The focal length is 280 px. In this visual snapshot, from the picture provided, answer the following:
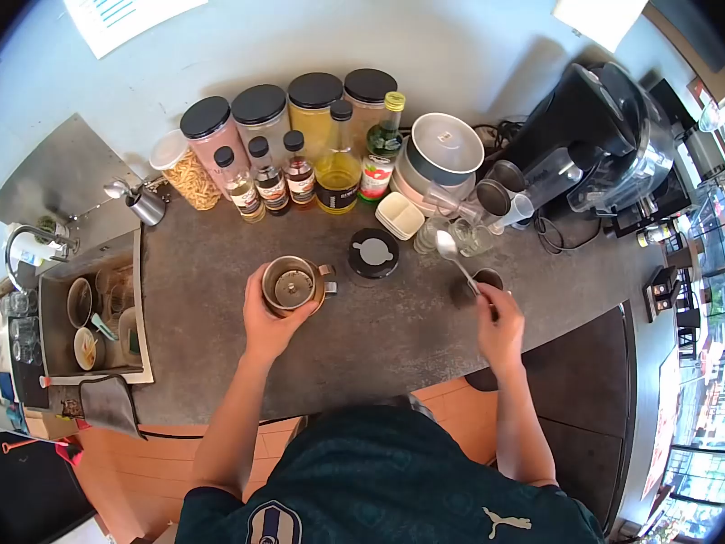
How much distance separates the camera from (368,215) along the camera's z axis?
0.600 metres

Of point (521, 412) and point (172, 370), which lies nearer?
point (521, 412)

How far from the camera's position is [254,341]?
37.7 centimetres

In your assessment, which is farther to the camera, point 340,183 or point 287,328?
point 340,183

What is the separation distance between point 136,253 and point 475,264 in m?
0.781

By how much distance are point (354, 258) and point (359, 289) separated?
0.346 feet

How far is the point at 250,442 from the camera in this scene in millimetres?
340

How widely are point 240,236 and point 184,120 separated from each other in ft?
0.912

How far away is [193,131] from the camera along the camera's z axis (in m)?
0.342

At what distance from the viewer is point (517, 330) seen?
34.4 cm

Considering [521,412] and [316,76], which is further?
[316,76]

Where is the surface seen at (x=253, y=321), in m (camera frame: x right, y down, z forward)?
(-0.156, 0.070, 0.376)

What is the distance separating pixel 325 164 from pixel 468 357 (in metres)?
0.471

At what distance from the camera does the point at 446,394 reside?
1.337m

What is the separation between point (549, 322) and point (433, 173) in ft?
1.529

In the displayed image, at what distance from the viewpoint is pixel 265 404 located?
0.475 metres

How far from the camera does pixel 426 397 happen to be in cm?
131.6

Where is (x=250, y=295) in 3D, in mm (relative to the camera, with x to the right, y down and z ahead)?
(-160, 33, 377)

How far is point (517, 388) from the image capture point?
328 millimetres

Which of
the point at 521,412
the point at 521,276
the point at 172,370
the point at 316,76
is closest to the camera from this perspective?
the point at 521,412

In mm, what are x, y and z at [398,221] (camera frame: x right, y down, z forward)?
(71, -99, 541)

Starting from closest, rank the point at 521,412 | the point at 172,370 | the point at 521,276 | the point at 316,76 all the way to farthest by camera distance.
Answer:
the point at 521,412, the point at 316,76, the point at 172,370, the point at 521,276

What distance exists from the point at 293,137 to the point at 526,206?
1.550ft
